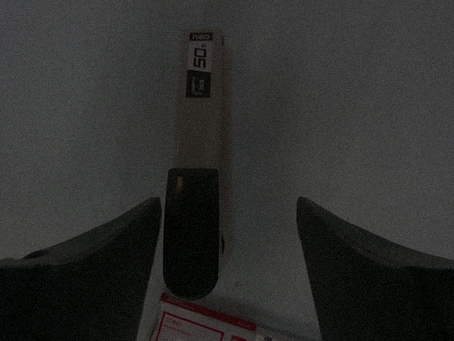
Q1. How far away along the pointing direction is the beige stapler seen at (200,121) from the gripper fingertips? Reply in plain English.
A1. Only counting the approach direction, the beige stapler seen at (200,121) is forward of the fingertip plane by 1.1 inches.

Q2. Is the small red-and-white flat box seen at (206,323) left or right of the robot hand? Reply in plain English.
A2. The lateral correction needed for the small red-and-white flat box seen at (206,323) is to the left.

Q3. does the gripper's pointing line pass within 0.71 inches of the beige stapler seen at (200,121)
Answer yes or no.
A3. no

